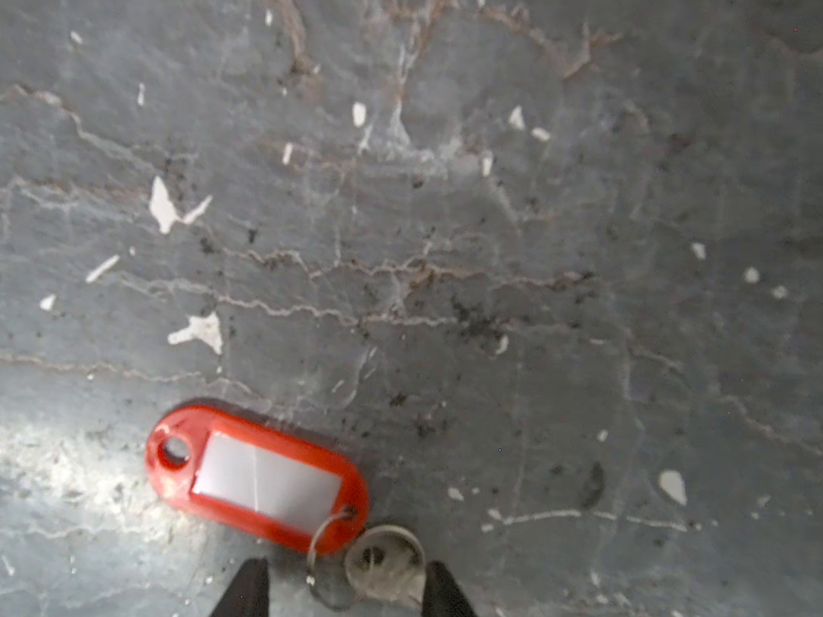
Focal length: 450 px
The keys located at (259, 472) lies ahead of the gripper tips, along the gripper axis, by 1.1 cm.
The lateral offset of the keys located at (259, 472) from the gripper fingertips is 1.7 cm to the left.
